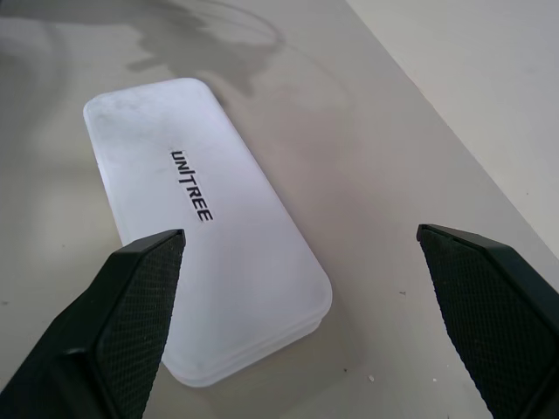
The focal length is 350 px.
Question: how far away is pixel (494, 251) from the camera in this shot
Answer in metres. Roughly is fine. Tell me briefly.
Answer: In camera coordinates, pixel (494, 251) has a depth of 0.07 m.

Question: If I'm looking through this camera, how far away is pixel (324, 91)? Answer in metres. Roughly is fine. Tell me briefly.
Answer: Pixel (324, 91) lies at roughly 0.28 m from the camera.

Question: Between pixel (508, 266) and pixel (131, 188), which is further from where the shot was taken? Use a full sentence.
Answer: Between pixel (131, 188) and pixel (508, 266), the more distant from the lens is pixel (131, 188).

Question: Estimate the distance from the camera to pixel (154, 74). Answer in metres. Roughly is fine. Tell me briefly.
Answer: The depth at pixel (154, 74) is 0.25 m.

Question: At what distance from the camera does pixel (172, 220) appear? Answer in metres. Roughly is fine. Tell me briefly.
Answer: Pixel (172, 220) sits 0.16 m from the camera.

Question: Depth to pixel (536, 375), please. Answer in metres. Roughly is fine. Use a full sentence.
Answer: The distance from the camera to pixel (536, 375) comes out to 0.06 m.

